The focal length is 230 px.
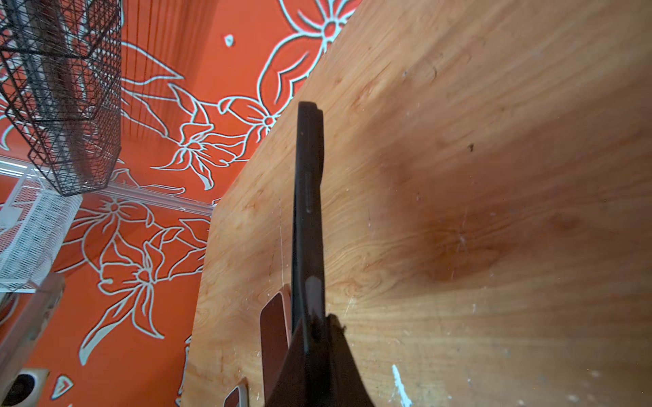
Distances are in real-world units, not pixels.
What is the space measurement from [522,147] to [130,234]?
942 mm

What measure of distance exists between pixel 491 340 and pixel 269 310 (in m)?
0.252

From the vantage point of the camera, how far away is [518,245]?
0.123 m

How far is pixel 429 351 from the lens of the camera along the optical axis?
5.75 inches

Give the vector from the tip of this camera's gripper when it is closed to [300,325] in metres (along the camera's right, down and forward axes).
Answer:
(-0.005, -0.009, -0.015)

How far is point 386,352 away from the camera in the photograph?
0.556ft

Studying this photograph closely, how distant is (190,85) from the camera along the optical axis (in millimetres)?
464

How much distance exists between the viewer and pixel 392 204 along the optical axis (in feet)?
0.646

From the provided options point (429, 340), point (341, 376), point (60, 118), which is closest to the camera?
point (341, 376)

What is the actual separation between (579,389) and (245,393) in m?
0.361

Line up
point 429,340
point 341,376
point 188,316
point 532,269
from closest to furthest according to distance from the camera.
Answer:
point 341,376 < point 532,269 < point 429,340 < point 188,316

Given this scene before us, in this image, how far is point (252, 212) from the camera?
1.589ft

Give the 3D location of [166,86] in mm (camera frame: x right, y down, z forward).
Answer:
(-309, -210, 464)

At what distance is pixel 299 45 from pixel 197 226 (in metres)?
0.709

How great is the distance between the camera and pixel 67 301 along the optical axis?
23.43 inches

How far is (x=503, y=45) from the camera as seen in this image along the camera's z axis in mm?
152

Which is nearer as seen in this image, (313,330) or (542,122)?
(313,330)

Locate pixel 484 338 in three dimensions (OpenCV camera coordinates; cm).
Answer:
(9.1, 7.3, 12.6)

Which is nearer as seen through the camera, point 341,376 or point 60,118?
point 341,376

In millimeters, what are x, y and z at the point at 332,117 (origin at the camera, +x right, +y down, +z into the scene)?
(19, -101, 309)

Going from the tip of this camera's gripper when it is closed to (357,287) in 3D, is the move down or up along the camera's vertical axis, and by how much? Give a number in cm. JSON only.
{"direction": "down", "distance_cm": 2.6}

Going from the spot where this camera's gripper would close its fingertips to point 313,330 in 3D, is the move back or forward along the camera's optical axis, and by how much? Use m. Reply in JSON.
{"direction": "back", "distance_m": 0.021}

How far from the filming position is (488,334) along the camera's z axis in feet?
0.408

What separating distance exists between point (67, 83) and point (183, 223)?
1.625ft

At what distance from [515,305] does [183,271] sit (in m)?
0.883

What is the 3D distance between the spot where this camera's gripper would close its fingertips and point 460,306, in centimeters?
9.8

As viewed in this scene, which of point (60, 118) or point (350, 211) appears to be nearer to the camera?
point (350, 211)
